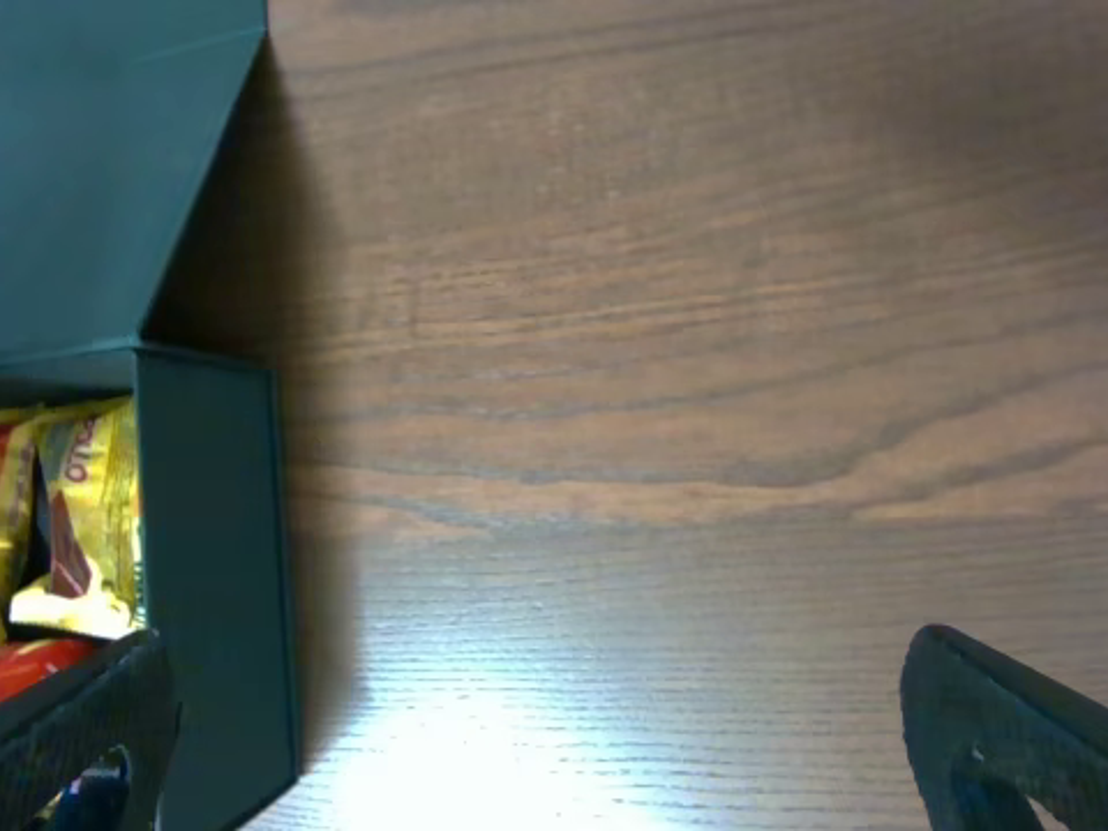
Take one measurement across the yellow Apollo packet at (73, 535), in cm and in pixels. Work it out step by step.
True size ≈ 9.6 cm
Edge pixels: (70, 408), (76, 630)
Size in pixels = √((76 - 70)² + (630 - 408)²) = 222 px
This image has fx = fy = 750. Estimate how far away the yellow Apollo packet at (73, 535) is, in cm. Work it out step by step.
Depth = focal length × true size / size in pixels = 750 × 9.6 / 222 = 32.4 cm
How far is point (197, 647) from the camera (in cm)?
26.7
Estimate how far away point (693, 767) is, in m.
0.279
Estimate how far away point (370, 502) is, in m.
0.320
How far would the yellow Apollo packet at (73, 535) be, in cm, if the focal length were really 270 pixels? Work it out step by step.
Depth = focal length × true size / size in pixels = 270 × 9.6 / 222 = 11.7 cm
